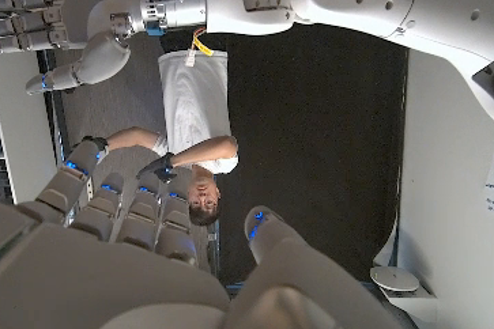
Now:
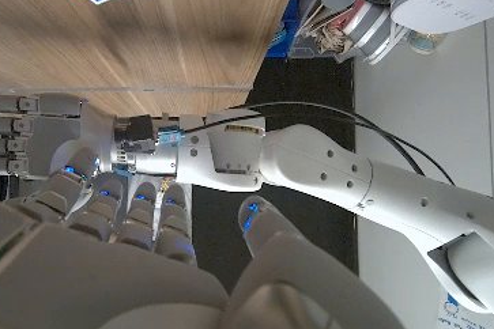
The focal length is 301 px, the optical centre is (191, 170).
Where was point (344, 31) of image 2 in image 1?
out of view
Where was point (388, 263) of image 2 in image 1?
[437, 138]
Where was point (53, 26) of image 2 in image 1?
out of view
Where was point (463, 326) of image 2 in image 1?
out of view
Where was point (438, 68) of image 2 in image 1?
out of view
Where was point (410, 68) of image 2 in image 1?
out of view
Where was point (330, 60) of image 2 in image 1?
out of view
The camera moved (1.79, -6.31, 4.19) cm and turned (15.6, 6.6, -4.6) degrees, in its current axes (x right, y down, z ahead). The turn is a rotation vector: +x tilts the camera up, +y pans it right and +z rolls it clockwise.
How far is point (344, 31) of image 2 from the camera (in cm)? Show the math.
Match in image 1: out of view, so can't triangulate
Estimated depth ≈ 132.5 cm
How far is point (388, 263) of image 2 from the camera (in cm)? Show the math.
Match in image 1: (437, 138)
Lens distortion: small, but non-square pixels can throw off triangulation
Estimated depth ≈ 141.5 cm
